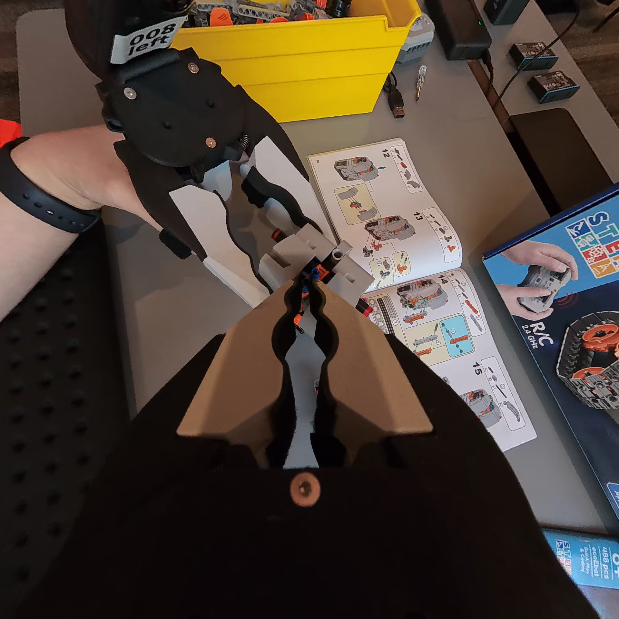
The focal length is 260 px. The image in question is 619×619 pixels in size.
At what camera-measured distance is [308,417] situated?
242mm

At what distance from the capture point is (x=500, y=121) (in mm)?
372

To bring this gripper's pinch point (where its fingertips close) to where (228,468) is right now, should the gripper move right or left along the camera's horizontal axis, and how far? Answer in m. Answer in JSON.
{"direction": "left", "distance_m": 0.016}

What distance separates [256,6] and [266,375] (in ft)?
1.583

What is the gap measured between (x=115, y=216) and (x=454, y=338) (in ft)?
1.235

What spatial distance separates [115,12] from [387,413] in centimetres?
16.8

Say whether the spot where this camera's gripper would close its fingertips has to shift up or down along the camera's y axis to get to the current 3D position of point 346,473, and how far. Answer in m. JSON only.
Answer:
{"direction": "down", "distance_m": 0.047}

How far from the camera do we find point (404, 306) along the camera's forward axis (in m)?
0.268

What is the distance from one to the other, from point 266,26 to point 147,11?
17.4cm

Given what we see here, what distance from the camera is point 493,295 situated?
29.0 centimetres

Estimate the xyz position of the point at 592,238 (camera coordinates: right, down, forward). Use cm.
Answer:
(22.4, -5.7, 20.6)

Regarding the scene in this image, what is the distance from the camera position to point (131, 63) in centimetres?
13.5

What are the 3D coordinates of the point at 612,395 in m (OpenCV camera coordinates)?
(0.245, 0.070, 0.210)

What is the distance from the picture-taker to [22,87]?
301mm

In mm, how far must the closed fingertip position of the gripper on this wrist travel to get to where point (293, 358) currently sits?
119

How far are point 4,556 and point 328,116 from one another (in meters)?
0.502

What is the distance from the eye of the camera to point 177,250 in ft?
0.579

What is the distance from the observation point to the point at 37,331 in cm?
21.9

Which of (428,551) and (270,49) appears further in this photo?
(270,49)

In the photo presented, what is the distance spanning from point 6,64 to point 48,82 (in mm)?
1587

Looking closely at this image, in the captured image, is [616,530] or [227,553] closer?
[227,553]

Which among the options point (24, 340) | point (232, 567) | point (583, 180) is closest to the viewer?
point (232, 567)

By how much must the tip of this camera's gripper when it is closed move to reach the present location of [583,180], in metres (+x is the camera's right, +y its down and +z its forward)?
(0.362, -0.157, 0.189)

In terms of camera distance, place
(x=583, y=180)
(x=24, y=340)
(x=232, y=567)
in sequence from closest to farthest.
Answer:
(x=232, y=567) → (x=24, y=340) → (x=583, y=180)

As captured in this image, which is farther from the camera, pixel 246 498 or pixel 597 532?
pixel 597 532

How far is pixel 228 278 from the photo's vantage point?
0.535 ft

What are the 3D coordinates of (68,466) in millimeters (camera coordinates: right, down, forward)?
(-183, 119, 198)
